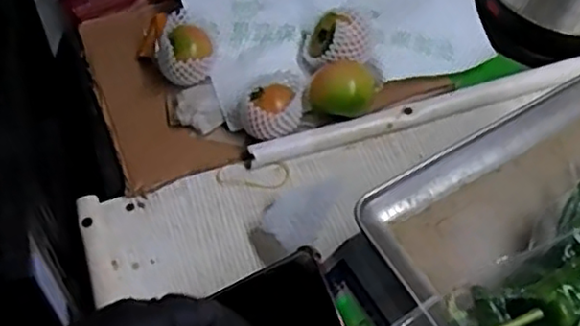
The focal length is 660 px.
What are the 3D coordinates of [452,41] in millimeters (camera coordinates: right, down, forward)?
(164, -122, 671)

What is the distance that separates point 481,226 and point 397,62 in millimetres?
253

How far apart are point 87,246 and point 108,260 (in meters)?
0.021

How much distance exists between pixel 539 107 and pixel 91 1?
1.521 ft

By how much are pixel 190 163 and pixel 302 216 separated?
0.418 feet

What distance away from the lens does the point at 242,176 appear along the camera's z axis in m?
0.607

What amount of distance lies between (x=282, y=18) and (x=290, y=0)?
0.020 metres

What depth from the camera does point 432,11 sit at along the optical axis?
0.674m

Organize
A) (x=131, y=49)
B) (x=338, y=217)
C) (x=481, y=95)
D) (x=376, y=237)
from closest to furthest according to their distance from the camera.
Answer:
(x=376, y=237)
(x=338, y=217)
(x=481, y=95)
(x=131, y=49)

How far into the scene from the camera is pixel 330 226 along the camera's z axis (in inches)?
21.64

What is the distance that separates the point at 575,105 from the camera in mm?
481

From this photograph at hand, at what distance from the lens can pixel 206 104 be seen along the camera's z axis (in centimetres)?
63.1

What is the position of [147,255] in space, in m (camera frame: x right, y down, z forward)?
(-0.123, 0.080, 0.568)

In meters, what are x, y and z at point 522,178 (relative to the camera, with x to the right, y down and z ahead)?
(0.159, 0.011, 0.454)

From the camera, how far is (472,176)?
1.494ft

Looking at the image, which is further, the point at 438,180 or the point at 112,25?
the point at 112,25

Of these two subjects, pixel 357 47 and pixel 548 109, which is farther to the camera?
pixel 357 47

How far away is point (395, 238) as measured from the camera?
1.421 ft

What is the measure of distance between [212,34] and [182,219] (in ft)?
0.621

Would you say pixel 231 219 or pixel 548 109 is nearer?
pixel 548 109

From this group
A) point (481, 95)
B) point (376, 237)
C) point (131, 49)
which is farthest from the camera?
point (131, 49)

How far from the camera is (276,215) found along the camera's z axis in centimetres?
54.7

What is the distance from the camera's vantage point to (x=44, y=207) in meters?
0.571
